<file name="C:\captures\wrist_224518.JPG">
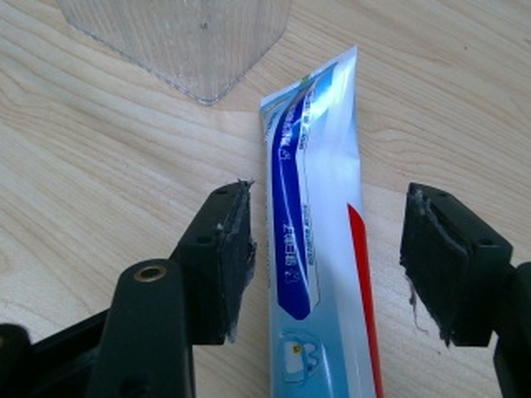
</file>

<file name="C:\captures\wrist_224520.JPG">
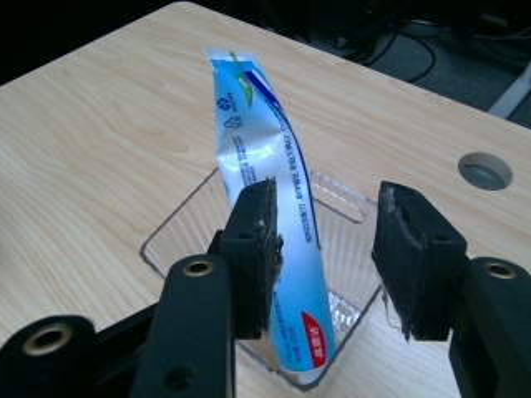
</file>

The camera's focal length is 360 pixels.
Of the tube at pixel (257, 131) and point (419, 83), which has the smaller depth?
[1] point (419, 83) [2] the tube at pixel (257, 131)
[2]
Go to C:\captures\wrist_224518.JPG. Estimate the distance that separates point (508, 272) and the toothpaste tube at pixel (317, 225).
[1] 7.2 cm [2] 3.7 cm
[1]
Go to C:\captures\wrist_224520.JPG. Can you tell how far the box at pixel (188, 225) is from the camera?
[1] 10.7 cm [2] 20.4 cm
[2]
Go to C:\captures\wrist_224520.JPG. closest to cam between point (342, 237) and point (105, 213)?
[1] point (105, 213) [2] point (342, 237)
[2]
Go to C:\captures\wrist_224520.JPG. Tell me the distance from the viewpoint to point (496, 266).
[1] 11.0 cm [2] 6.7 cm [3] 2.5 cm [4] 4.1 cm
[2]
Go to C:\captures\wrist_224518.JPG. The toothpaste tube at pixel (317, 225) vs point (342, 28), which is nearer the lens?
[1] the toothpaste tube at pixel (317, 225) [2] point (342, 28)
[1]
